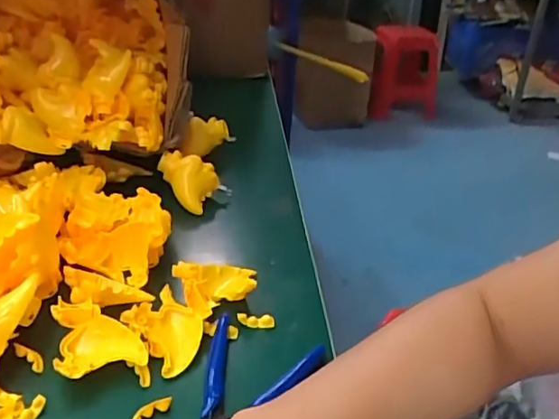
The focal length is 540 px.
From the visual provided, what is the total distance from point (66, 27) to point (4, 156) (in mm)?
221

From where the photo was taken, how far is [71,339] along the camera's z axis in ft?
1.25

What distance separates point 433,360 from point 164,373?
0.18m

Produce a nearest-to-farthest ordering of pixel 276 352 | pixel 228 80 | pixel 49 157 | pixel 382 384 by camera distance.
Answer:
1. pixel 382 384
2. pixel 276 352
3. pixel 49 157
4. pixel 228 80

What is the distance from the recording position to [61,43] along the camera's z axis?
1.957ft

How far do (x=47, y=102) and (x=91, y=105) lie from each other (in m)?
0.04

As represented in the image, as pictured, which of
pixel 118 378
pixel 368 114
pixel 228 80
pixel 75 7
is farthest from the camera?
pixel 368 114

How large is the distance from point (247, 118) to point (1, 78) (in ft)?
1.83

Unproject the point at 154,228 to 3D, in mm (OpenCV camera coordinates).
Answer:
(-102, 15, 442)

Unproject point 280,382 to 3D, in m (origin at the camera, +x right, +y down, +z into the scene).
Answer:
(0.000, 0.118, 0.370)

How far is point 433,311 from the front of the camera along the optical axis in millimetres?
361

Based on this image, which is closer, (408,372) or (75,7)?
(408,372)

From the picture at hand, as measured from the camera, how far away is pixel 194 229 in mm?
560

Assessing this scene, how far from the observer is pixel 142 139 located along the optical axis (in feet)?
1.82

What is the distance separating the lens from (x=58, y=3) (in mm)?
614

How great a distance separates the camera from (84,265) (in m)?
0.45

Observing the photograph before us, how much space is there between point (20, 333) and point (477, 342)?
12.34 inches

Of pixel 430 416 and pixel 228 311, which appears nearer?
pixel 430 416

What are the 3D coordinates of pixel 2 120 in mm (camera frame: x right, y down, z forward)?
(-262, -84, 503)

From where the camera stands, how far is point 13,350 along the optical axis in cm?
37.5

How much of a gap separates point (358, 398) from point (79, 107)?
40.3cm

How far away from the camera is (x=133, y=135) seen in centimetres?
54.8

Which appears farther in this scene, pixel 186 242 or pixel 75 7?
pixel 75 7
